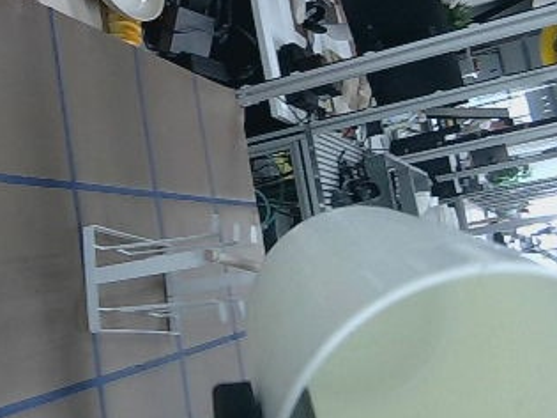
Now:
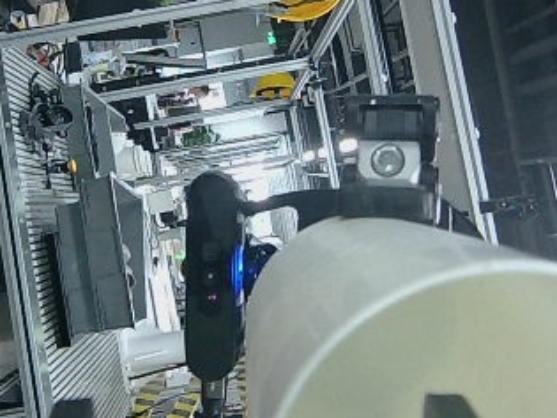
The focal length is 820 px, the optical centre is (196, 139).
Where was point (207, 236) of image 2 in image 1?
moved
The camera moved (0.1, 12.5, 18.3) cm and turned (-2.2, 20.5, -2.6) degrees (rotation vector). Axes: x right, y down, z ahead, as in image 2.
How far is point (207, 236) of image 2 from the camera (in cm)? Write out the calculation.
Match in image 1: it moved, so can't triangulate
Depth by eye: about 34.9 cm
